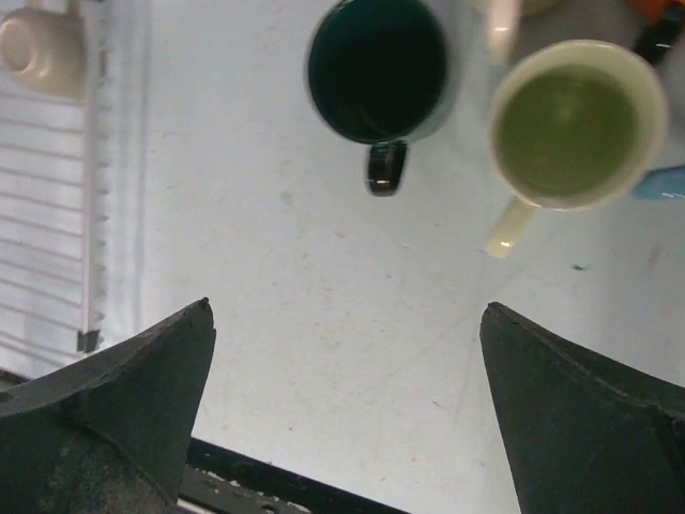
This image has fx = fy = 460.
**depth check: the dark green cup near (379,65) beyond the surface at (208,177)?**
Nope

**Which lies at a shorter distance from the camera: the cream cup near (573,125) or the surface at (128,25)? Use a full sentence.**
Of the cream cup near (573,125) and the surface at (128,25), the one in front from the camera's view is the cream cup near (573,125).

**Estimate depth: the surface at (14,259). Use cm. Use a full sentence.**
The camera sees the surface at (14,259) at a depth of 53.4 centimetres.

**The surface at (102,449) — depth? Use cm. Use a full sentence.**
The distance between the lens and the surface at (102,449) is 8.1 centimetres.

